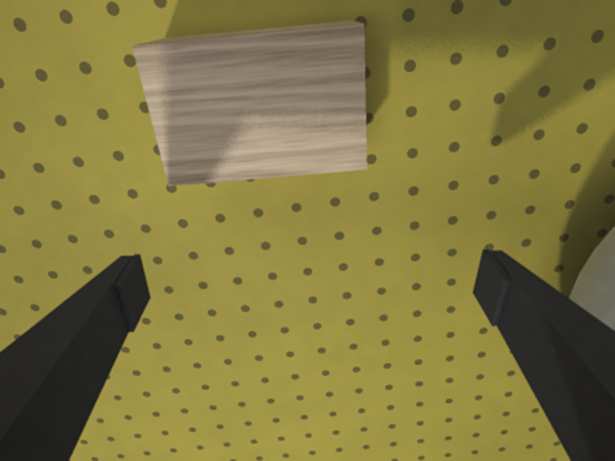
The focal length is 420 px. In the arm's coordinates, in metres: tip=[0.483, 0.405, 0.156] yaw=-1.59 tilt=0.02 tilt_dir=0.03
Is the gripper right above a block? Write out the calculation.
Block: pixel (258, 102)
Spot straight below the gripper: (308, 197)
Gap right in the picture ~ -0.018 m
Gap up in the picture ~ 0.050 m
Picture right, in the arm's axes = (cos(yaw), sin(yaw)) = (cos(-1.59), sin(-1.59)) = (-0.019, -1.000)
Picture up, in the arm's axes = (-sin(yaw), cos(yaw)) = (1.000, -0.019)
Move = gap right * picture right + gap up * picture up = -0.018 * (-0.019, -1.000) + 0.050 * (1.000, -0.019) = (0.050, 0.017) m
Goal = tip + move = (0.483, 0.405) + (0.050, 0.017) = (0.533, 0.422) m
Length of the move = sqrt(0.050**2 + 0.017**2) = 0.053 m
Lined up (within 0.02 m)? 0.053 >= 0.02, so no
